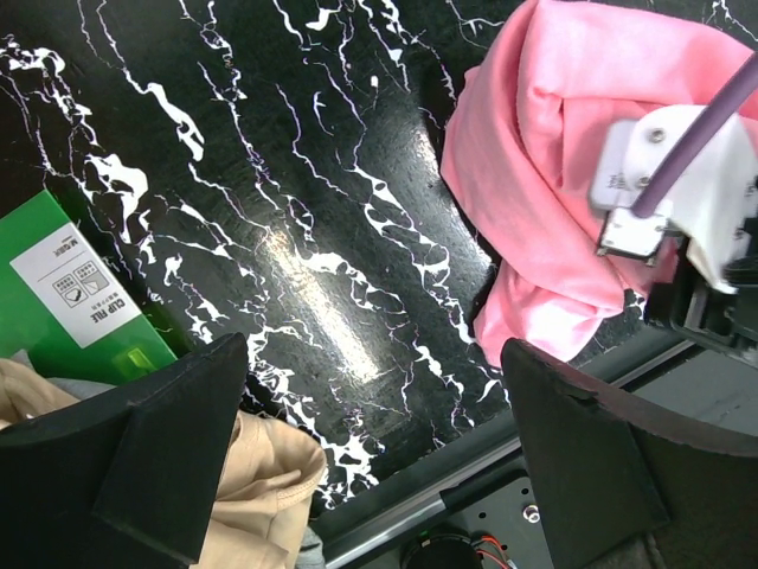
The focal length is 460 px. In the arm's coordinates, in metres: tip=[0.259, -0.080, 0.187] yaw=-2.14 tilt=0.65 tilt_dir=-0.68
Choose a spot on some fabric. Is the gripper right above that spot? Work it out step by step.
Fabric: at (275, 465)
Spot straight below the gripper: (355, 259)
Gap right in the picture ≈ -0.057 m
Gap up in the picture ≈ -0.143 m
Picture right, in the arm's axes = (cos(yaw), sin(yaw)) = (cos(-2.14), sin(-2.14)) = (-0.539, -0.842)
Picture up, in the arm's axes = (-sin(yaw), cos(yaw)) = (0.842, -0.539)
Move = gap right × picture right + gap up × picture up = -0.057 × (-0.539, -0.842) + (-0.143) × (0.842, -0.539) = (-0.090, 0.125) m
Goal = tip + move = (0.259, -0.080) + (-0.090, 0.125) = (0.169, 0.045) m
Length of the move = √((-0.090)² + 0.125²) = 0.154 m
Lined up (within 0.02 m)? 0.154 ≥ 0.02, so no
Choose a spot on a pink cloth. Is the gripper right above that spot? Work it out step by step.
Pink cloth: at (572, 68)
Spot straight below the gripper: (355, 259)
Gap right in the picture ≈ 0.087 m
Gap up in the picture ≈ 0.101 m
Picture right, in the arm's axes = (cos(yaw), sin(yaw)) = (cos(-2.14), sin(-2.14)) = (-0.539, -0.842)
Picture up, in the arm's axes = (-sin(yaw), cos(yaw)) = (0.842, -0.539)
Move = gap right × picture right + gap up × picture up = 0.087 × (-0.539, -0.842) + 0.101 × (0.842, -0.539) = (0.038, -0.128) m
Goal = tip + move = (0.259, -0.080) + (0.038, -0.128) = (0.297, -0.208) m
Length of the move = √(0.038² + (-0.128)²) = 0.134 m
Lined up (within 0.02 m)? 0.134 ≥ 0.02, so no
